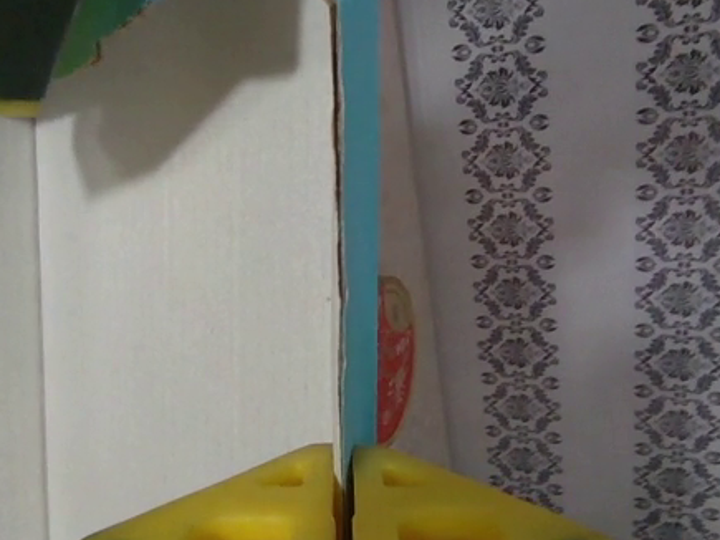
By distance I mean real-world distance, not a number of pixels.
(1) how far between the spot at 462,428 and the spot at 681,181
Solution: Around 30.9 centimeters, point to point.
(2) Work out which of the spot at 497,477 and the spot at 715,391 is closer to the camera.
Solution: The spot at 715,391 is nearer.
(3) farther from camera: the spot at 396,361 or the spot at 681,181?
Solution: Looks like the spot at 681,181.
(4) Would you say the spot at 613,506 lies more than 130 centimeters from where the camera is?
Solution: no
